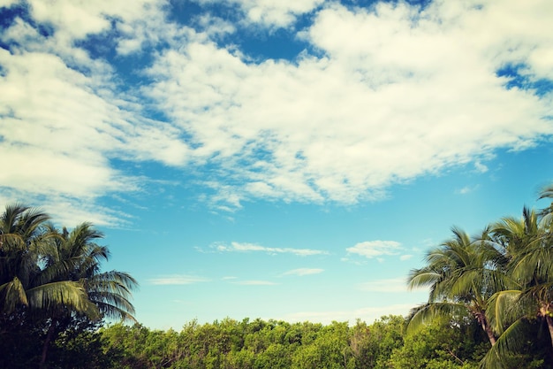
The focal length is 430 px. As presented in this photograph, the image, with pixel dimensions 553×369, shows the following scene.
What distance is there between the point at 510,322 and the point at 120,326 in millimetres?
24820

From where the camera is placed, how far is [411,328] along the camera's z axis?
17438mm

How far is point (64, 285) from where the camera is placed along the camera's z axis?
44.0ft

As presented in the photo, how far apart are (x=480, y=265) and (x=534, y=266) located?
4.80 m

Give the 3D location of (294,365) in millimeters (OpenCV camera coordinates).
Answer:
(1152, 11460, 27062)

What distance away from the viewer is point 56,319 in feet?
52.0

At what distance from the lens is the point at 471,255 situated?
16.5 m

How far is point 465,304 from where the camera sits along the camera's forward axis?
53.3 ft

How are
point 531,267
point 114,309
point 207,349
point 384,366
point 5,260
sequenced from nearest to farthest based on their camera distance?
point 531,267 < point 5,260 < point 114,309 < point 384,366 < point 207,349

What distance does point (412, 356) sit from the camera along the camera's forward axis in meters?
18.5

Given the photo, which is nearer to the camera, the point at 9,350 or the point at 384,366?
the point at 9,350

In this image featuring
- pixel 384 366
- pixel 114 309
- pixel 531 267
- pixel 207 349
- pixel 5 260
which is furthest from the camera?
pixel 207 349

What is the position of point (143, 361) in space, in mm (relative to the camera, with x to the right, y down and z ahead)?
(-9026, 11994, 28891)

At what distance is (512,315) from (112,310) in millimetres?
14432

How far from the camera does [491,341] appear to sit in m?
15.4

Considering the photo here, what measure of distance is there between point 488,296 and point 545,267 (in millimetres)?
5562

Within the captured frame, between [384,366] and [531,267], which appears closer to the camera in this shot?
[531,267]

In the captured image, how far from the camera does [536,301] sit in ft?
38.9

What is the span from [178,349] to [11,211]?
810 inches

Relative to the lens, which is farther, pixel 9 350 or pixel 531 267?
pixel 9 350

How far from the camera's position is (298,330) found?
36844mm

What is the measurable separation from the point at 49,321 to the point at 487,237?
16549 millimetres

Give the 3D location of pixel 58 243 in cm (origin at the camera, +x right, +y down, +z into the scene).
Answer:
(-826, 224, 1614)
